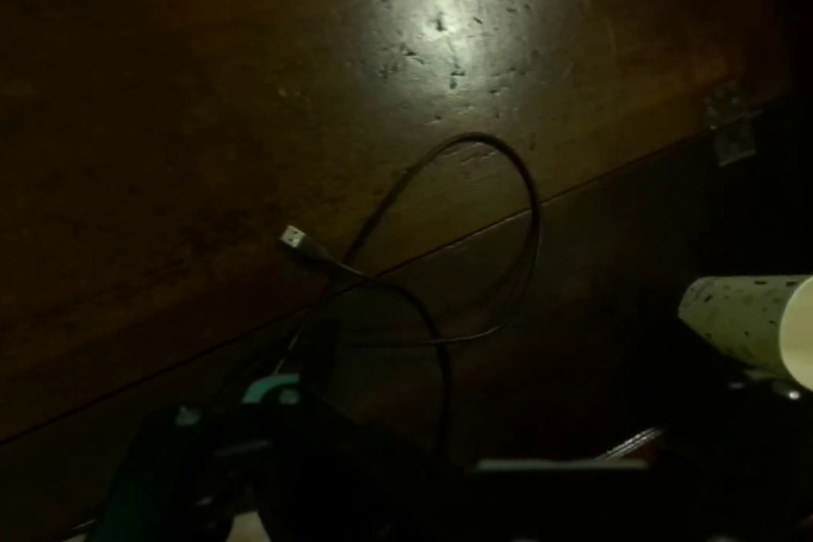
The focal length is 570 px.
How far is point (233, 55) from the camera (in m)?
0.384
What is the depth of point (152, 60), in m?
0.371
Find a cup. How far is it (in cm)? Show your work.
Pixel: (776, 322)
Edge pixels: (760, 369), (799, 276)
Size in the image = √((799 − 760)² + (369 − 276)²) = 101 px
Real size ≈ 7.4 cm
Distance = focal length × real size ÷ size in the image = 570 × 7.4 ÷ 101 = 41.8 cm
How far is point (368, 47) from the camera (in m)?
0.409
